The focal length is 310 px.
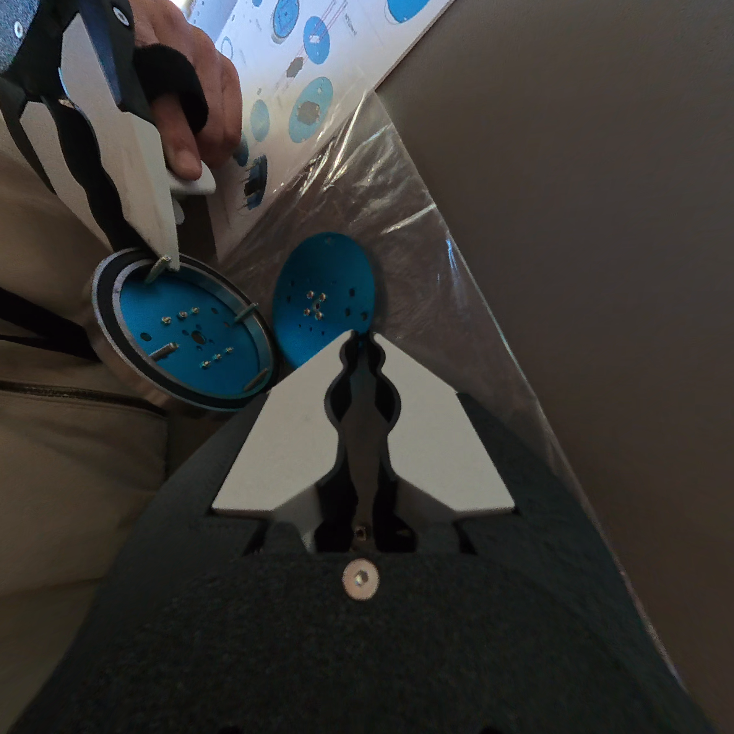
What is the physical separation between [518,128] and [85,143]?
0.672 feet

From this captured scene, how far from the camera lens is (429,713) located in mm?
38

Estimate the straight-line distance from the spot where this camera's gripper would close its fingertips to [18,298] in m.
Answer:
0.255

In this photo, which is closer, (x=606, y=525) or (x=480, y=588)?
(x=480, y=588)

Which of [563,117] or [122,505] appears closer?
[563,117]

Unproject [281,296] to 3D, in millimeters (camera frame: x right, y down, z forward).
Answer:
(-53, -43, 189)

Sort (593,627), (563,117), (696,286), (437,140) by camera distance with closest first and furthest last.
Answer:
(593,627), (696,286), (563,117), (437,140)

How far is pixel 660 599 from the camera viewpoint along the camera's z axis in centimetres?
8.7

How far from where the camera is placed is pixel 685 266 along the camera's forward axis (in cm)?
9.1

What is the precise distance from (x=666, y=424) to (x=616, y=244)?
0.058 metres

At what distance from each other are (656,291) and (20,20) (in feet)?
0.901

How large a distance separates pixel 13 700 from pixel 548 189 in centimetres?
38.4

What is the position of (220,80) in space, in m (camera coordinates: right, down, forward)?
(-0.094, -0.184, 0.198)

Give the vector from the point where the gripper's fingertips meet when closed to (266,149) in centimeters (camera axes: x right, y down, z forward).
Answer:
(-7.2, -14.3, 7.2)

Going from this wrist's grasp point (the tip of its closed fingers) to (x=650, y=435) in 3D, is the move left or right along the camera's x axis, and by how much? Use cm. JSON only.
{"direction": "right", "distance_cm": 8.6}

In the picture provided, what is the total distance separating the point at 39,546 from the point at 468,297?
0.968 ft

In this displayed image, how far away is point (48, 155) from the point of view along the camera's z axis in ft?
0.497

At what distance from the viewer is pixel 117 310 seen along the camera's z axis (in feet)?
0.399

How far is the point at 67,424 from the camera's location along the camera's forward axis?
0.731 feet

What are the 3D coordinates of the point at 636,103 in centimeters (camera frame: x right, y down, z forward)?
(8.9, -8.7, 10.1)

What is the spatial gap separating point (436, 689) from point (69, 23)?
24.7 cm

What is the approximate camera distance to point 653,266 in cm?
9.5

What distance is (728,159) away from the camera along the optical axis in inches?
3.46

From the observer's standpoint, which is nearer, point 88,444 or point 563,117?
point 563,117

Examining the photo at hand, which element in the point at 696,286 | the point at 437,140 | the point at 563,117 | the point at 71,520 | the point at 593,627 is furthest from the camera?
the point at 71,520

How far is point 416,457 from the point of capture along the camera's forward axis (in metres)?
0.075

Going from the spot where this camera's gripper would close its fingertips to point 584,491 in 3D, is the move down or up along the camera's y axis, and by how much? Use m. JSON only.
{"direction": "down", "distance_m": 0.055}
